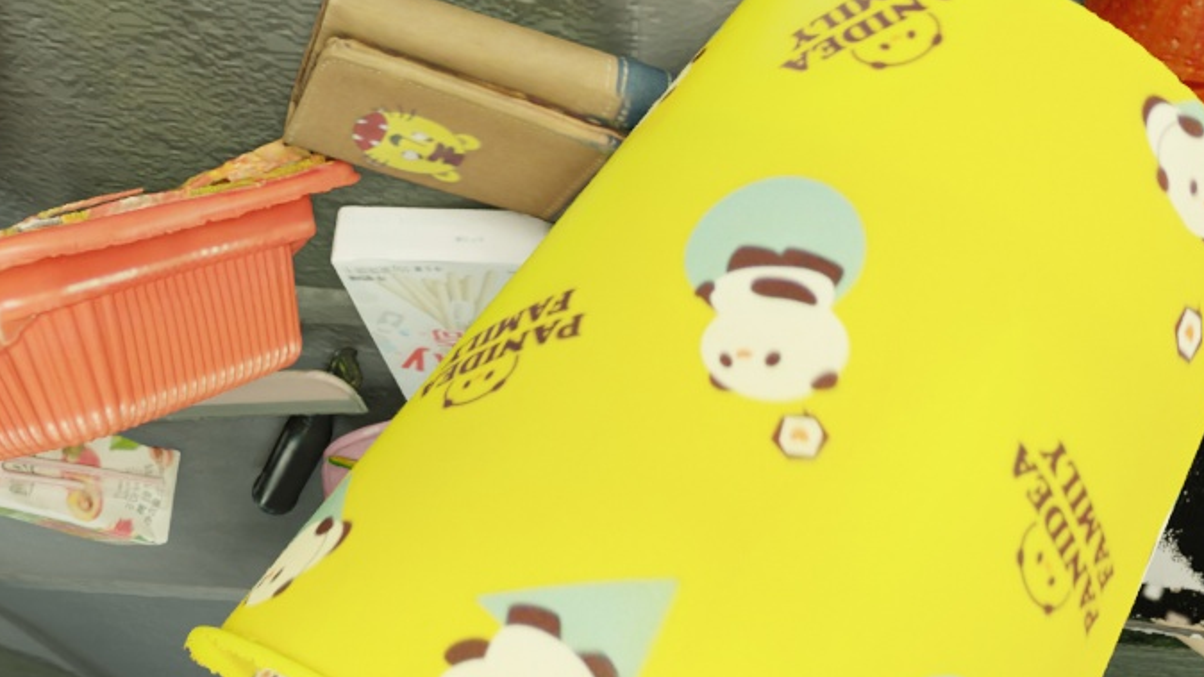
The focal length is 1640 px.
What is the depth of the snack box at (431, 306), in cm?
69.9
